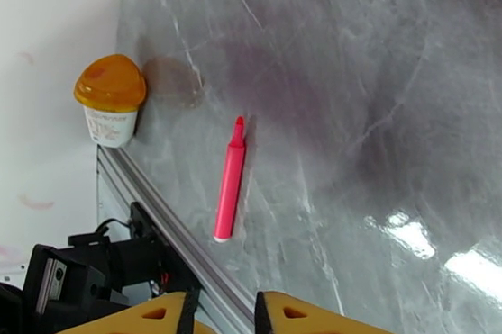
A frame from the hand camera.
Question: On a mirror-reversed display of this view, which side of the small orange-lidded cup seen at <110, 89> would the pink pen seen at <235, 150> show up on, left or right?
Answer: left

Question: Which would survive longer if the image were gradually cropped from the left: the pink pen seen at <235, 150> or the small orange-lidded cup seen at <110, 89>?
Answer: the pink pen

